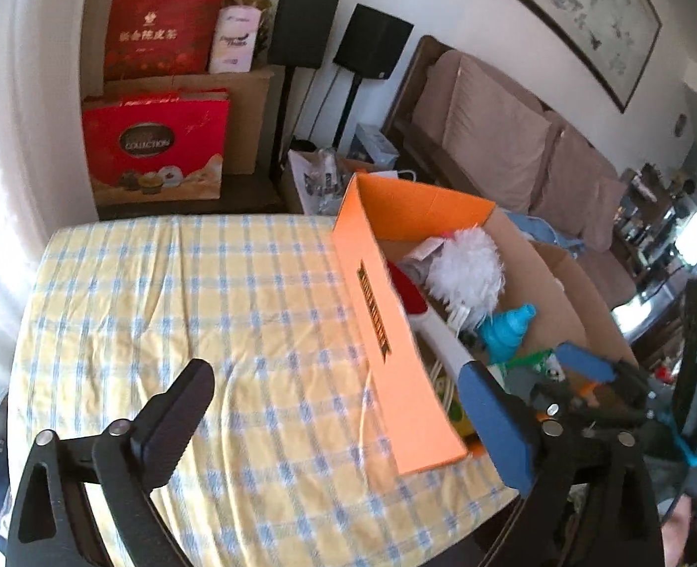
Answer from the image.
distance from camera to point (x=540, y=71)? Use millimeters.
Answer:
It's roughly 953 mm from the lens.
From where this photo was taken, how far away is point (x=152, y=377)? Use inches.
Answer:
Estimated at 8.2 in.
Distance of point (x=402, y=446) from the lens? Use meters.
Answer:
It's 0.220 m away.
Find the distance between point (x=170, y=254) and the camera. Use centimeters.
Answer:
Its depth is about 28.7 cm.
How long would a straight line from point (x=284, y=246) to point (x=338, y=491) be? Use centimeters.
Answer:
My estimate is 26.1 cm.
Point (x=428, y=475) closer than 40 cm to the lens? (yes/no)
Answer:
Yes
